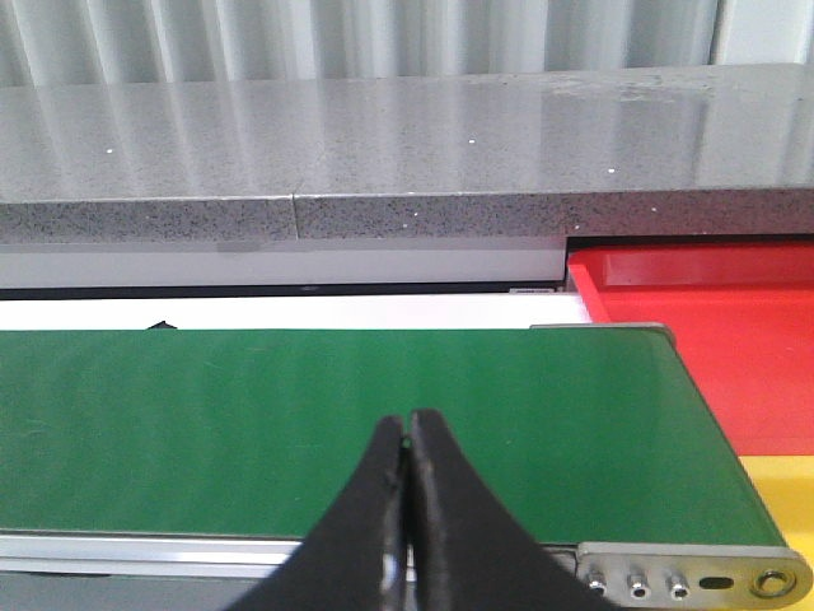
> How far do I shift left or right to line up with the yellow tray located at (787, 489) (m)?
right 0.181
> What's the remaining forward stroke to the red tray located at (712, 331) (m)? Just the number.
0.342
> How far away from the fingertips is the green belt located at (319, 421) (m)? Just the number.
0.184
> Forward gap along the tool axis between gripper tips and the yellow tray located at (787, 489) (m)? Just the number.
0.155
> How far is the yellow tray located at (787, 489) from the tool's pointing line, up or down, in the wrist camera image (m)?
down 0.126
> How far is the red tray located at (712, 331) displaced sideways from the gripper fingers (m)?
right 0.229
